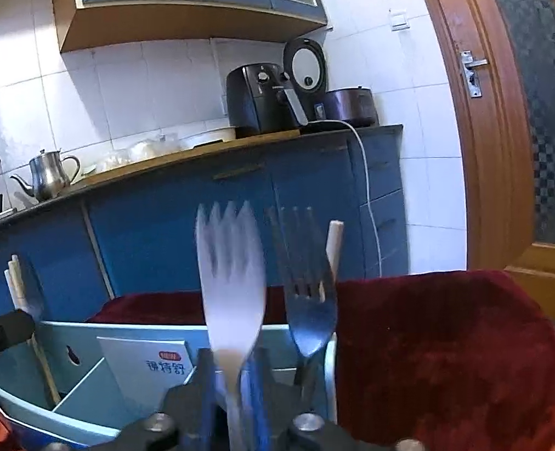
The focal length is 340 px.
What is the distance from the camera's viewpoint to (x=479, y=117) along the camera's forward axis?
3.483 feet

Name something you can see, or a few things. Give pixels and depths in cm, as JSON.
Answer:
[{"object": "dark red patterned blanket", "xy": [474, 359], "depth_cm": 22.4}, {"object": "white plastic fork", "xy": [231, 287], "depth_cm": 13.6}, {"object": "pale blue divided organiser box", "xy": [74, 400], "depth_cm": 12.6}]

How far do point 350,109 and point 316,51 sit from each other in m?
0.394

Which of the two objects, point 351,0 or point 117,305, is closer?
point 117,305

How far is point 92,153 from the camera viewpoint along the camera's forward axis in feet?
3.276

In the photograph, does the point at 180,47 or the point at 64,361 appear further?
the point at 180,47

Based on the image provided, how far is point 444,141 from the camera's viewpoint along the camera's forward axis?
1.229 m

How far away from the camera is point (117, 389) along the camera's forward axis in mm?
158

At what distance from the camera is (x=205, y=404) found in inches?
3.11

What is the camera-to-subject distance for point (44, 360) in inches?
6.40

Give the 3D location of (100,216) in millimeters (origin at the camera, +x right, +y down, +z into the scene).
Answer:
(-332, -25, 574)

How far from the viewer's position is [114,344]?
0.153m

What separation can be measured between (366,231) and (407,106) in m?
0.584

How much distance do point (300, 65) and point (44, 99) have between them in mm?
1034

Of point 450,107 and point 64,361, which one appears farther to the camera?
point 450,107

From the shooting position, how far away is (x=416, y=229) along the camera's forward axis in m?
1.435

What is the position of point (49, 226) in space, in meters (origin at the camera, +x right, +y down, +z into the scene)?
(-0.405, -0.010, 0.505)

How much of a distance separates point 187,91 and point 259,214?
0.711m
